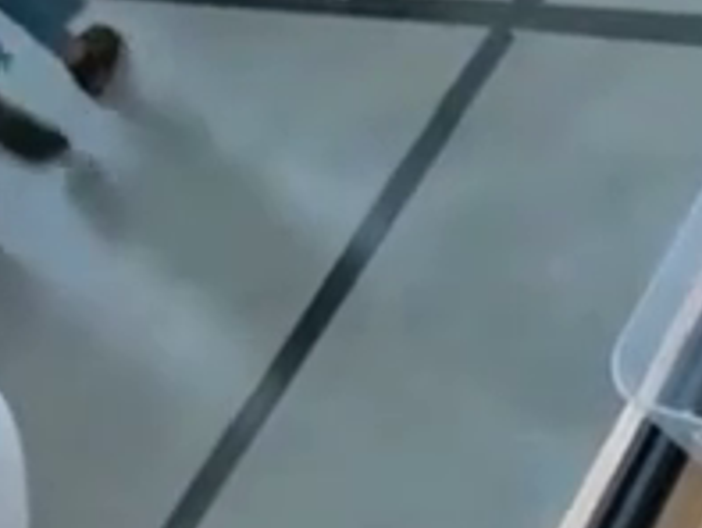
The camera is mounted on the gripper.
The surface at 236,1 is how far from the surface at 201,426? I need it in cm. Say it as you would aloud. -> One hundred thirty centimetres.
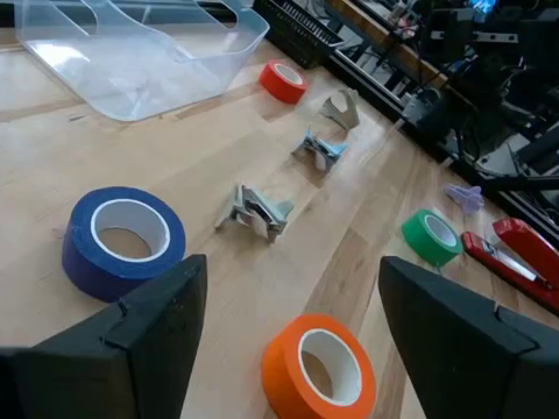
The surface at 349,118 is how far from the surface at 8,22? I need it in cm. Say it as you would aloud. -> Forty-one centimetres.
